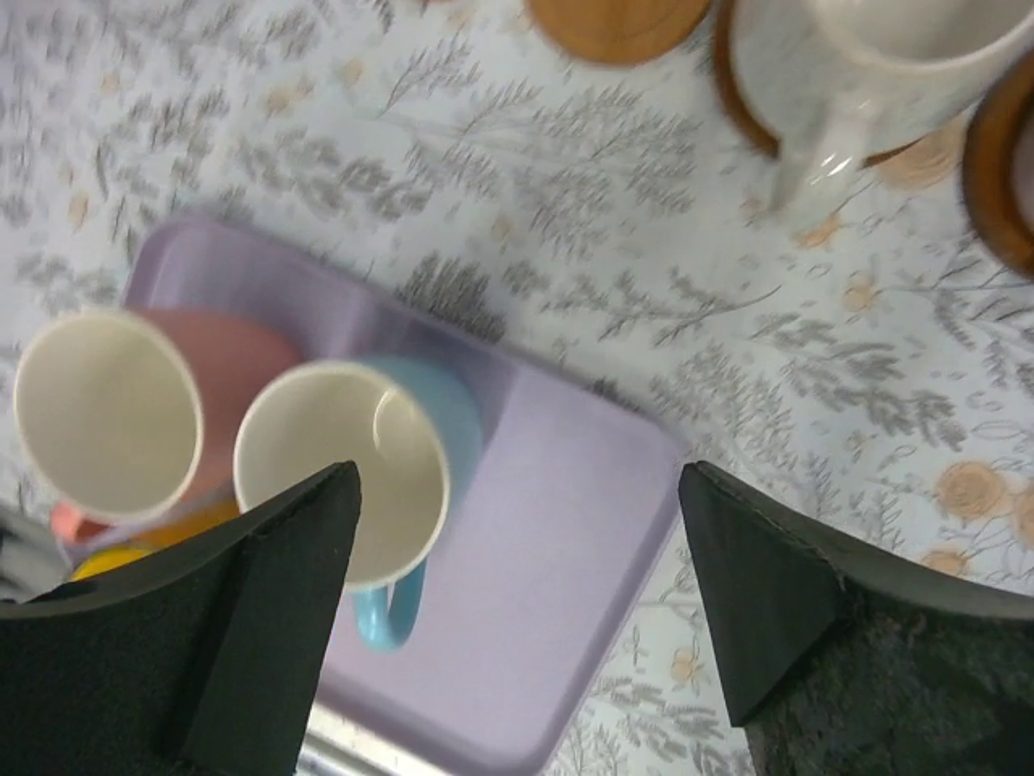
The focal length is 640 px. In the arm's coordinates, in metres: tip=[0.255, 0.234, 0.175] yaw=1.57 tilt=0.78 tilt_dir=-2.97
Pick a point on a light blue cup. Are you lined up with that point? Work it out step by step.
Light blue cup: pixel (396, 416)
Spot straight below the gripper: (578, 396)
Error right in the picture ≈ -0.092 m
Error up in the picture ≈ -0.012 m
Picture right, in the arm's axes = (cos(yaw), sin(yaw)) = (cos(1.57), sin(1.57)) = (0.001, 1.000)
Picture up, in the arm's axes = (-sin(yaw), cos(yaw)) = (-1.000, 0.001)
Move = error right × picture right + error up × picture up = -0.092 × (0.001, 1.000) + (-0.012) × (-1.000, 0.001) = (0.012, -0.092) m
Goal = tip + move = (0.255, 0.234) + (0.012, -0.092) = (0.267, 0.142) m
Distance to move = √(0.012² + (-0.092)²) = 0.093 m
Lined up (within 0.02 m)? 0.093 ≥ 0.02, so no
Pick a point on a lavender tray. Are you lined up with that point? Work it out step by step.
Lavender tray: pixel (540, 565)
Spot straight below the gripper: (578, 396)
Error right in the picture ≈ -0.019 m
Error up in the picture ≈ -0.087 m
Picture right, in the arm's axes = (cos(yaw), sin(yaw)) = (cos(1.57), sin(1.57)) = (0.001, 1.000)
Picture up, in the arm's axes = (-sin(yaw), cos(yaw)) = (-1.000, 0.001)
Move = error right × picture right + error up × picture up = -0.019 × (0.001, 1.000) + (-0.087) × (-1.000, 0.001) = (0.087, -0.019) m
Goal = tip + move = (0.255, 0.234) + (0.087, -0.019) = (0.342, 0.215) m
Distance to move = √(0.087² + (-0.019)²) = 0.089 m
Lined up (within 0.02 m)? 0.089 ≥ 0.02, so no
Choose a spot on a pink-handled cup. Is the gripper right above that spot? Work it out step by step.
Pink-handled cup: pixel (131, 396)
Spot straight below the gripper: (578, 396)
Error right in the picture ≈ -0.191 m
Error up in the picture ≈ 0.004 m
Picture right, in the arm's axes = (cos(yaw), sin(yaw)) = (cos(1.57), sin(1.57)) = (0.001, 1.000)
Picture up, in the arm's axes = (-sin(yaw), cos(yaw)) = (-1.000, 0.001)
Move = error right × picture right + error up × picture up = -0.191 × (0.001, 1.000) + 0.004 × (-1.000, 0.001) = (-0.004, -0.191) m
Goal = tip + move = (0.255, 0.234) + (-0.004, -0.191) = (0.251, 0.043) m
Distance to move = √((-0.004)² + (-0.191)²) = 0.191 m
Lined up (within 0.02 m)? 0.191 ≥ 0.02, so no
